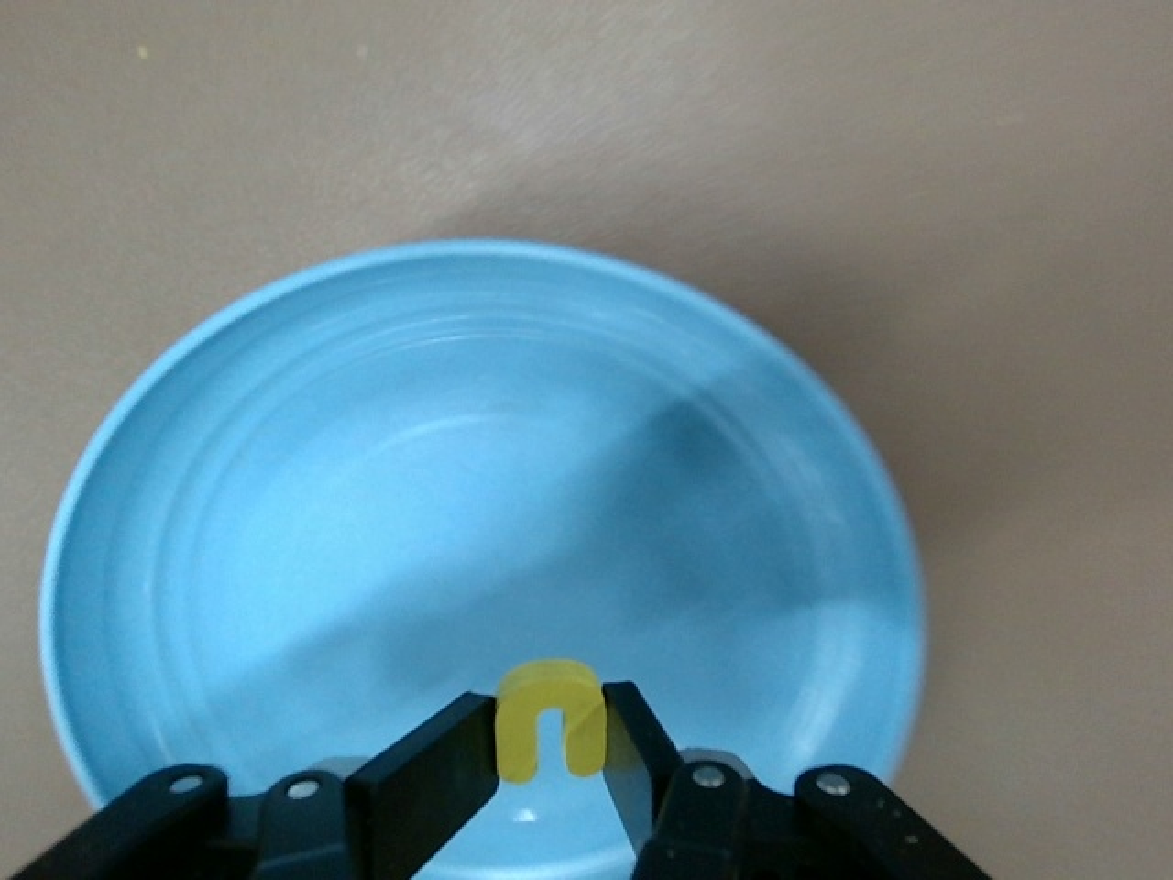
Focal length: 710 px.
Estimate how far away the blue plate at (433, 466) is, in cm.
15.3
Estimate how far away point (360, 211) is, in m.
0.16
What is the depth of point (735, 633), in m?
0.18
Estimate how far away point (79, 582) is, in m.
0.15
